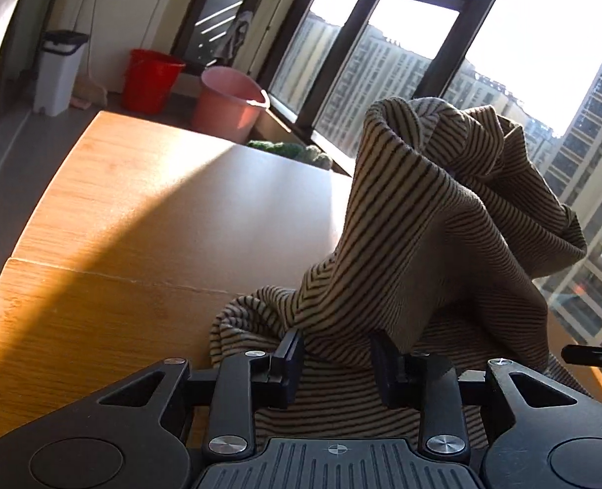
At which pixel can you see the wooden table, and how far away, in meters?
[138, 228], 0.226 meters

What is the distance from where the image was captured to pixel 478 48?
3.814 ft

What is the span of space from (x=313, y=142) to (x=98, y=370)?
1798 millimetres

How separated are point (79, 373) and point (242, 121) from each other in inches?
74.78

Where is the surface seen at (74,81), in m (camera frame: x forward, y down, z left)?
(1.459, -0.807, 1.158)

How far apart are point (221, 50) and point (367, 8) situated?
98.6 cm

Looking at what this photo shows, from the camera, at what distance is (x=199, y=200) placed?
0.946 ft

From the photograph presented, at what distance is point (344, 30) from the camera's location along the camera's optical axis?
1.697 metres

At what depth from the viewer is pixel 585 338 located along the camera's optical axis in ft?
2.763

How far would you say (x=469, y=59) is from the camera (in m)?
1.197

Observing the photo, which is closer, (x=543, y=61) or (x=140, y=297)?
(x=140, y=297)

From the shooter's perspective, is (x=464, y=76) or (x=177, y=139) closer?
(x=177, y=139)

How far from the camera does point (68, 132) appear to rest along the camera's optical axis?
4.423 feet

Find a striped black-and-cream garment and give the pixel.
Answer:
(434,228)

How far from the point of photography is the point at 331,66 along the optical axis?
5.880ft

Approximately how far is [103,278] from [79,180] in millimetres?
106

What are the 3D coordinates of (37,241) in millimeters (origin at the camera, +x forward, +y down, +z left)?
(173, -2, 153)

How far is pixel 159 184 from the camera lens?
0.282 m

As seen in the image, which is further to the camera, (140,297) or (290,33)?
(290,33)

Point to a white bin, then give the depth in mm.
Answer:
(59,70), 1262 mm
